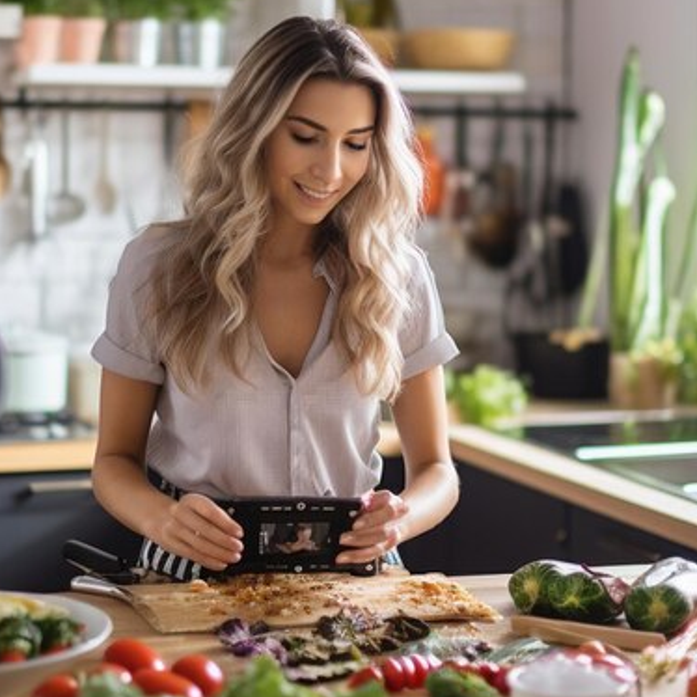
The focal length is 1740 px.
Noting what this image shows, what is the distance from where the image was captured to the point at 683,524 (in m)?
3.00

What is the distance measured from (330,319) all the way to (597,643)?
2.94ft

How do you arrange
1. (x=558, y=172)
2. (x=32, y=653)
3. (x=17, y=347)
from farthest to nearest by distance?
1. (x=558, y=172)
2. (x=17, y=347)
3. (x=32, y=653)

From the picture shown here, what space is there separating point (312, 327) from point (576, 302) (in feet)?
7.83

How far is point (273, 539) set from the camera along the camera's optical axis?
2.28 meters

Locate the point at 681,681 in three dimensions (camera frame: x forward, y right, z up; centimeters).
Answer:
(185, 35, -35)

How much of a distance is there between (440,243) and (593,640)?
2892 mm

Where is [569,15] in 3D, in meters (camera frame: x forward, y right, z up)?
(4.93, 0.62, 0.94)

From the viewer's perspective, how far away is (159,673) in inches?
64.4

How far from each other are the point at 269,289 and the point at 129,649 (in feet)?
3.17

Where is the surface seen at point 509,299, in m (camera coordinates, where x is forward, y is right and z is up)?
(4.93, 0.46, 0.14)

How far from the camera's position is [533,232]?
4.84 m

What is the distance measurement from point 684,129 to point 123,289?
2249mm

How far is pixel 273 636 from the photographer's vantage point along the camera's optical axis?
78.8 inches

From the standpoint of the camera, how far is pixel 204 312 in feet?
8.41

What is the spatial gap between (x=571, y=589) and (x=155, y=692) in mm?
682

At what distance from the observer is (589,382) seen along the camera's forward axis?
4496 mm

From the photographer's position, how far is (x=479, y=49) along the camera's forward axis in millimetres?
4613

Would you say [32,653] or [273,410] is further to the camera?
[273,410]

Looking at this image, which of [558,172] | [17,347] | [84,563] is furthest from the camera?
[558,172]

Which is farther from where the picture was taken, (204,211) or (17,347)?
(17,347)

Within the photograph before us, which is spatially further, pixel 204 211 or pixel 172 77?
pixel 172 77

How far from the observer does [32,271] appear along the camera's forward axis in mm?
4475
